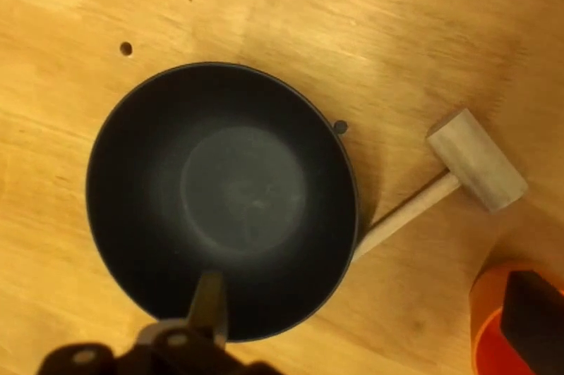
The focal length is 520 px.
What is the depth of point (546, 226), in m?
0.34
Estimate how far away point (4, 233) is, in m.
0.43
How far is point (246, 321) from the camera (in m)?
0.35
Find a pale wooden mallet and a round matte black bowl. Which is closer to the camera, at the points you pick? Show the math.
Pale wooden mallet: at (484, 173), depth: about 31.1 cm
Round matte black bowl: at (224, 192), depth: about 37.7 cm
Depths: 31.1 < 37.7
Closer: pale wooden mallet
